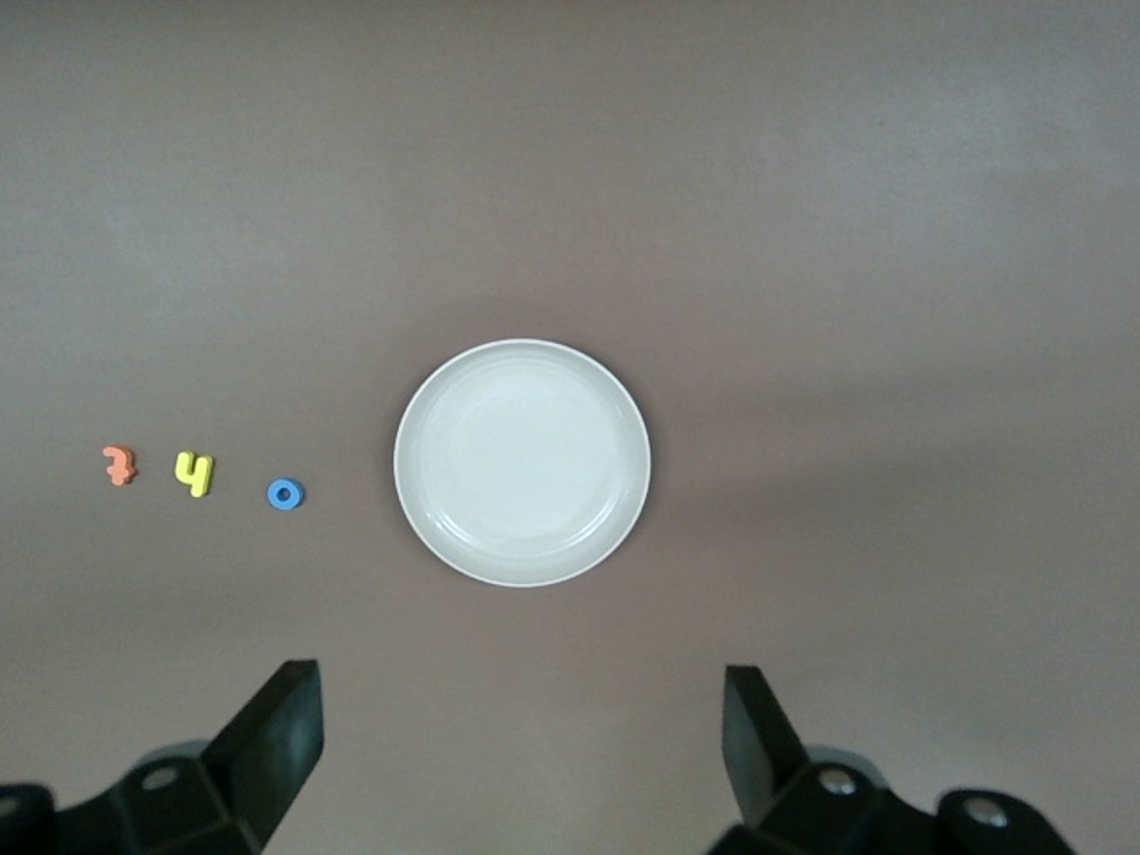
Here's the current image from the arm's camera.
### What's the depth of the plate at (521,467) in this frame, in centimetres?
55.6 cm

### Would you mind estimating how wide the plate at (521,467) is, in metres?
0.198 m

